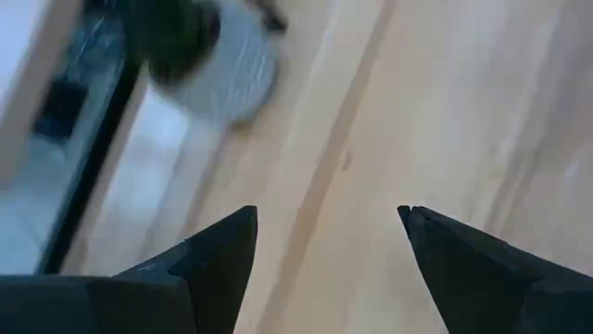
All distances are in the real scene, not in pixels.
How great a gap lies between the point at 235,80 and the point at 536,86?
19.5 cm

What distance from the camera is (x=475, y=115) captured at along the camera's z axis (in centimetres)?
18.4

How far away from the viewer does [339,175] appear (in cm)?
21.7

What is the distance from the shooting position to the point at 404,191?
7.58 inches

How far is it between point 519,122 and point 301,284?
16.9 centimetres

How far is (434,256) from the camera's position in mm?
84

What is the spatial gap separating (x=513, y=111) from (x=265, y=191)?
177mm

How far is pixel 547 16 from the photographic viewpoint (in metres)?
0.179

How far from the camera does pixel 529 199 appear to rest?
160 mm

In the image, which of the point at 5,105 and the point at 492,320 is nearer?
the point at 492,320

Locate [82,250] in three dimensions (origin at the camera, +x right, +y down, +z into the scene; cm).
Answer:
(-25.6, 9.5, 35.0)

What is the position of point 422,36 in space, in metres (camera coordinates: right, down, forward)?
(0.089, -0.096, 0.214)

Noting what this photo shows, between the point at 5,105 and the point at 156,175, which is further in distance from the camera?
the point at 156,175

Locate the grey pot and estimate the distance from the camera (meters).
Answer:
[222, 64], 0.214 meters

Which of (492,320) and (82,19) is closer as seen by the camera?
(492,320)

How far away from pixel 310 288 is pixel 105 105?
0.350 m

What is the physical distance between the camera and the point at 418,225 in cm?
8.9

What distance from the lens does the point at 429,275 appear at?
82mm
